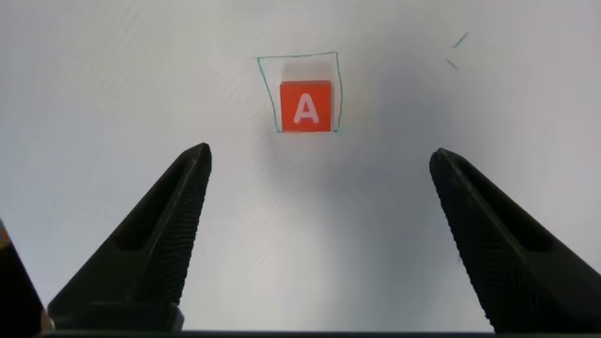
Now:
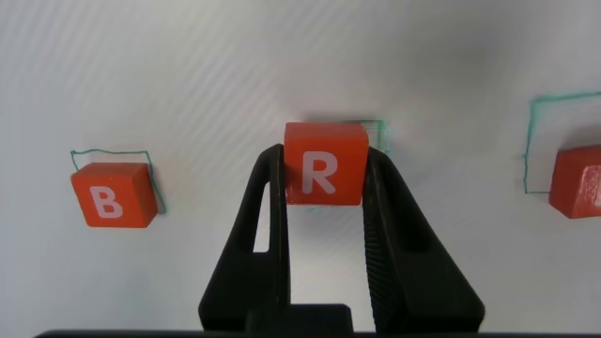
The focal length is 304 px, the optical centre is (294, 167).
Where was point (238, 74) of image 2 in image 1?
out of view
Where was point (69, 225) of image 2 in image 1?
[432, 269]
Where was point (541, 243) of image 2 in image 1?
out of view
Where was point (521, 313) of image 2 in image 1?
out of view
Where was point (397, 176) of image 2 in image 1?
on the gripper
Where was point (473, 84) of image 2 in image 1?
out of view
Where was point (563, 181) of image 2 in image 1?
out of view
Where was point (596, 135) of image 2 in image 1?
out of view
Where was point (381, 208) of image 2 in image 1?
on the gripper
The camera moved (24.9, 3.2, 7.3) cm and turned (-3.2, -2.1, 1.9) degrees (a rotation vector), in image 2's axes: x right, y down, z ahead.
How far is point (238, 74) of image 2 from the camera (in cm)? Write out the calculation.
Same point in image 1: out of view, so can't triangulate
Estimated depth ≈ 13.0 cm
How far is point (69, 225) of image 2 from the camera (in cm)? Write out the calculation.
Same point in image 1: (432, 269)
Lens distortion: small
Corrected for the turn = (432, 269) rotated by (3.2, 2.1, -1.9) degrees = (446, 247)
Parallax in x = 446 − 69 = 377 px
Pixels from centre = 446 − 294 = 152 px
Depth = (focal length × move right − pixels from centre × move ahead) / parallax = (304 × 24.9 − 152 × 7.3) / 377 = (7569.6 − 1109.6) / 377 = 6460 / 377 = 17.1 cm
